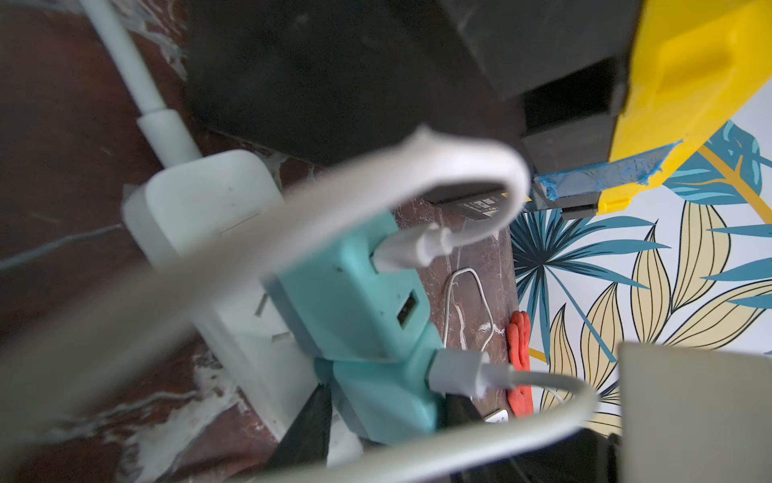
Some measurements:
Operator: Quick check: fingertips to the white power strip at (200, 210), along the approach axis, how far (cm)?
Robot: ~1.5 centimetres.
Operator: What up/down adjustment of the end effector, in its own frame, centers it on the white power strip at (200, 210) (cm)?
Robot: 5.9 centimetres up.
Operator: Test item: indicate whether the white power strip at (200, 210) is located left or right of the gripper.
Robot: Left.
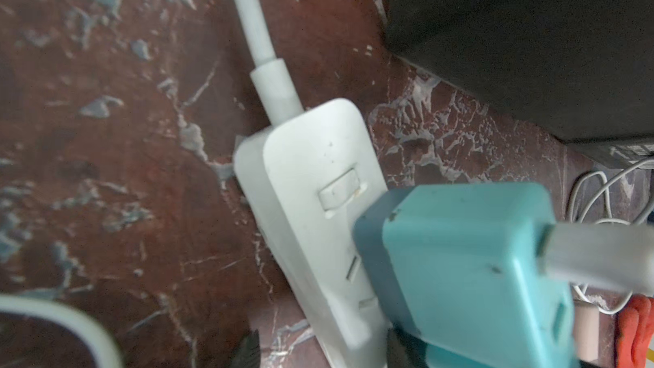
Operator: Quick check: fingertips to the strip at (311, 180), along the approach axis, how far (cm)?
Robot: ~1.1 centimetres.
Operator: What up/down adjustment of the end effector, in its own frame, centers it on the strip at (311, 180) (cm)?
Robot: 5.3 centimetres up.
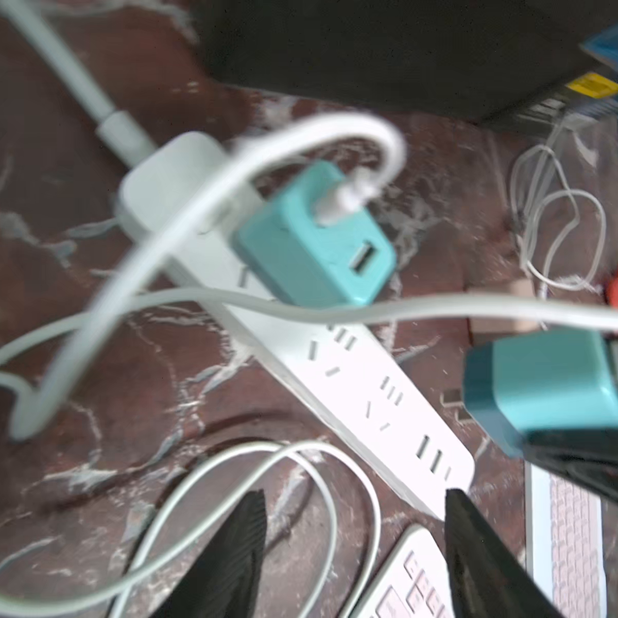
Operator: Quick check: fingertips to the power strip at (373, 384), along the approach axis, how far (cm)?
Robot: ~7.3 centimetres.
